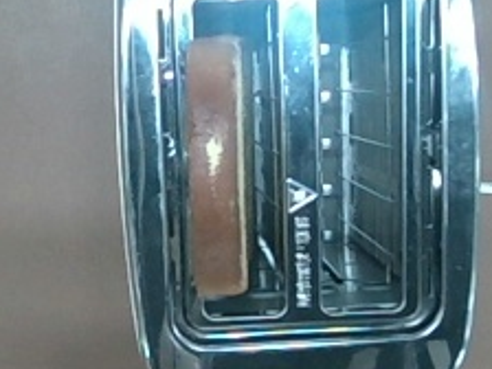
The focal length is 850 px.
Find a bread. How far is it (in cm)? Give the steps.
Position in the image: (216, 163)
Edges: (216, 36), (221, 299)
Size in the image = √((221 - 216)² + (299 - 36)²) = 263 px
Physical size ≈ 10.4 cm
Distance = focal length × physical size / size in the image = 850 × 10.4 / 263 = 33.6 cm
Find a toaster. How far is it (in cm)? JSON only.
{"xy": [297, 135], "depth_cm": 36.2}
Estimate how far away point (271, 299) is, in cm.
37.4
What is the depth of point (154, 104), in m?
0.360
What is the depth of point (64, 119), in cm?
54.4
